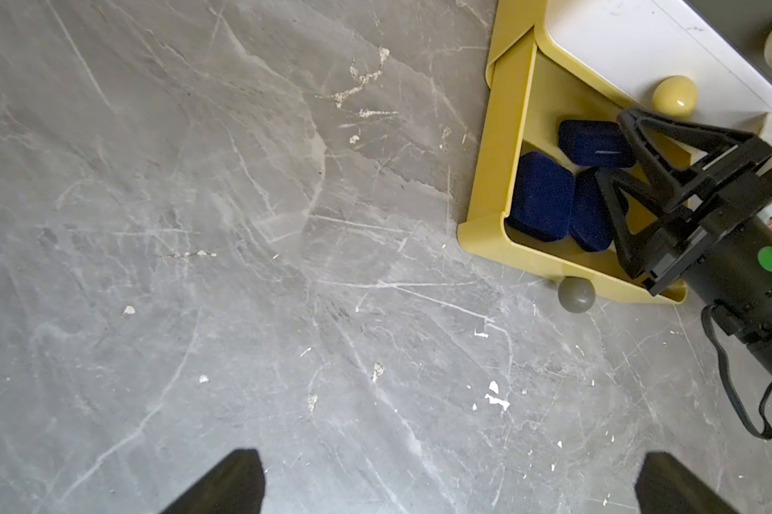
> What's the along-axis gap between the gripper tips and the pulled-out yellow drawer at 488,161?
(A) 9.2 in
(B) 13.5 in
(A)
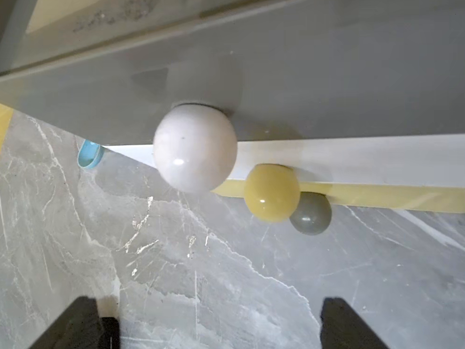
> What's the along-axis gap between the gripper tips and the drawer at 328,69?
0.5 in
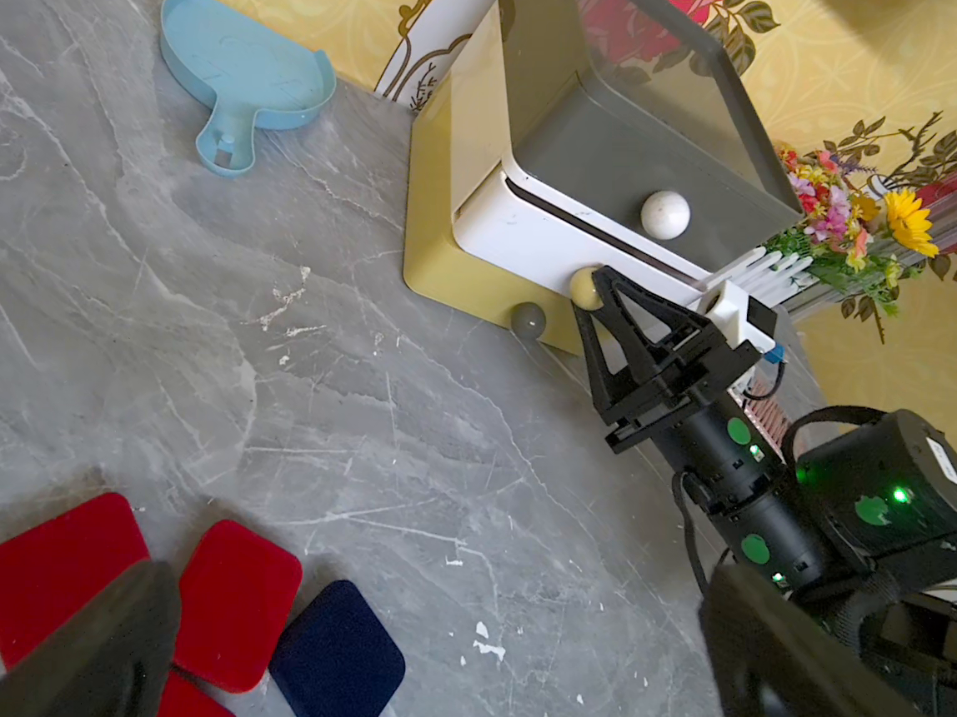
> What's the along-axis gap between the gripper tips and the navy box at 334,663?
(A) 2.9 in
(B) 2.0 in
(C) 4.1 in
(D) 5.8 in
(C)
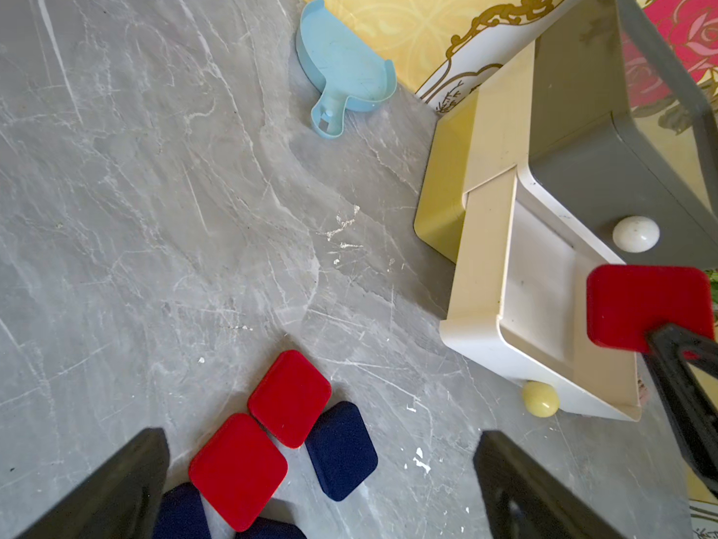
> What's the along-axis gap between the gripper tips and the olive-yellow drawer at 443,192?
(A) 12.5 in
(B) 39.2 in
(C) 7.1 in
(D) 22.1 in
(A)
